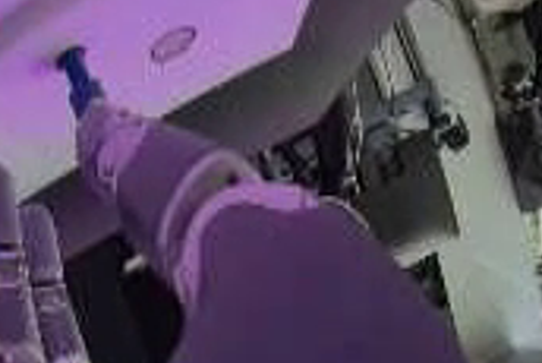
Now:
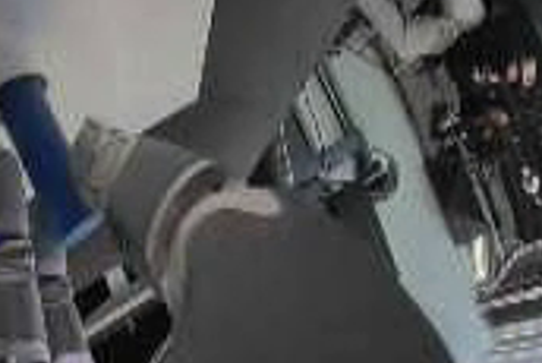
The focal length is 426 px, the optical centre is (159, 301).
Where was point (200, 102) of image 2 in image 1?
[294, 48]
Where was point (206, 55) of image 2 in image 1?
[307, 11]
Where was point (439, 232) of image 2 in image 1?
[505, 195]
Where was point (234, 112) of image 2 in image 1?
[320, 59]
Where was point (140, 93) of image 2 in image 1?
[252, 39]
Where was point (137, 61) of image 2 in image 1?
[254, 19]
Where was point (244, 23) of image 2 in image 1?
out of view
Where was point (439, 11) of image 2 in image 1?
out of view
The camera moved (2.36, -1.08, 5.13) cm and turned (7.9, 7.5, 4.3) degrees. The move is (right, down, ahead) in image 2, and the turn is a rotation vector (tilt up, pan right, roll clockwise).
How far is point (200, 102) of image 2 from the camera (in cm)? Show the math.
In image 1: (294, 48)
Lens distortion: too large to triangulate
Estimated depth ≈ 25.0 cm
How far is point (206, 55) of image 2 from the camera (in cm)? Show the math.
In image 1: (307, 11)
Lens distortion: too large to triangulate
Estimated depth ≈ 19.8 cm
